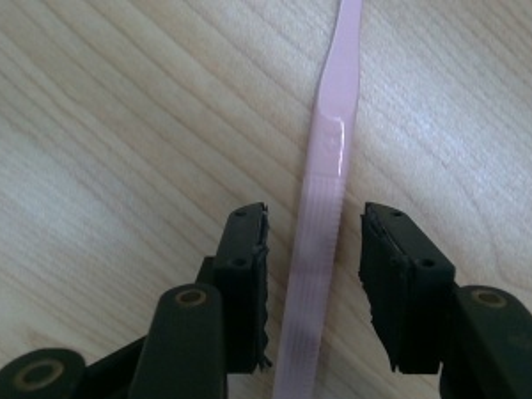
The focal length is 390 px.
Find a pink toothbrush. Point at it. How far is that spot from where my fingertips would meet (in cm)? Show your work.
Where the fingertips would meet: pixel (311, 242), depth ≈ 11.2 cm
Pink toothbrush: pixel (323, 213), depth ≈ 12.0 cm
Forward = object depth − fingertip depth = 12.0 − 11.2 = 0.8 cm
Right of the fingertips ≈ 0.4 cm
Down from the fingertips ≈ -0.8 cm
Distance = √(forward² + right² + down²) = √(0.8² + 0.4² + (-0.8)²) = 1.2 cm
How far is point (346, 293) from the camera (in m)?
0.124
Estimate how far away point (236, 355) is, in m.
0.079
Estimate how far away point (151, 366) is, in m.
0.054
